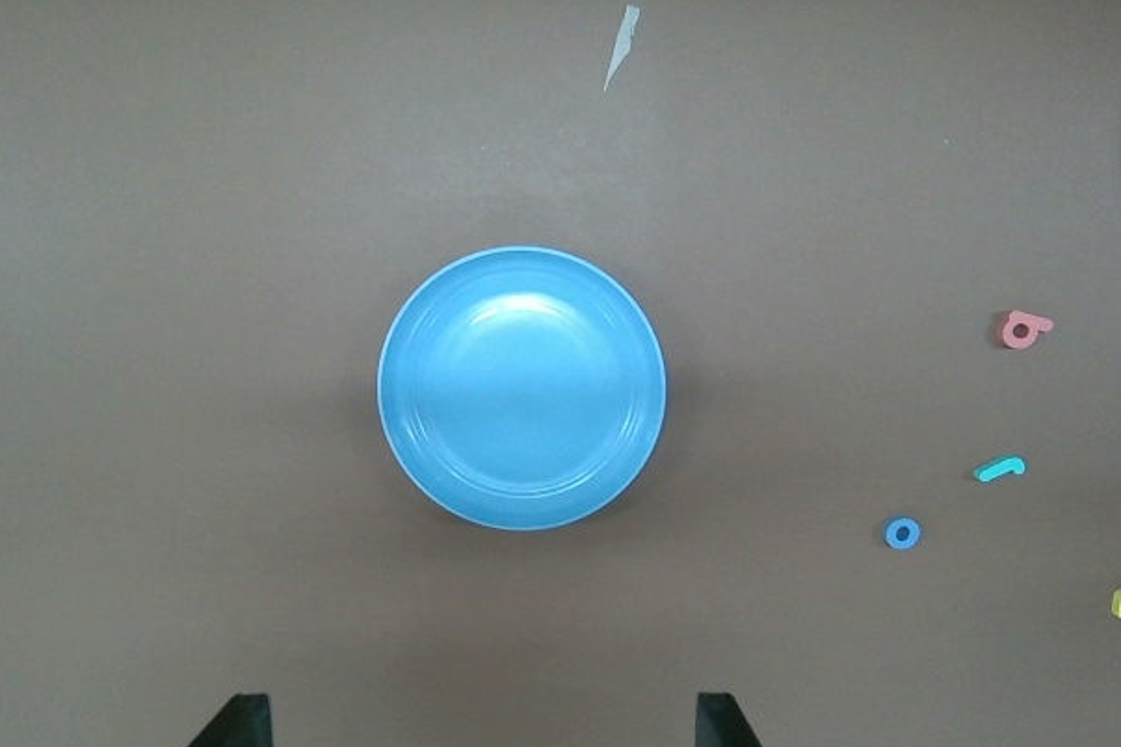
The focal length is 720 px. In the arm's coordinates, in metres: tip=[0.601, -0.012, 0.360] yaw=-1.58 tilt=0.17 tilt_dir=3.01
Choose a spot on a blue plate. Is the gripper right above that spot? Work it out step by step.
Blue plate: at (523, 378)
Going straight down, the gripper lands at: (527, 395)
Offset right in the image ≈ -0.002 m
Offset up in the image ≈ 0.013 m
Image right, in the arm's axes = (cos(yaw), sin(yaw)) = (cos(-1.58), sin(-1.58)) = (-0.009, -1.000)
Image up, in the arm's axes = (-sin(yaw), cos(yaw)) = (1.000, -0.009)
Move = offset right × image right + offset up × image up = -0.002 × (-0.009, -1.000) + 0.013 × (1.000, -0.009) = (0.013, 0.002) m
New position = tip + move = (0.601, -0.012) + (0.013, 0.002) = (0.614, -0.010) m
Length of the move = √(0.013² + 0.002²) = 0.013 m
Lined up (within 0.02 m)? 0.013 < 0.02, so yes
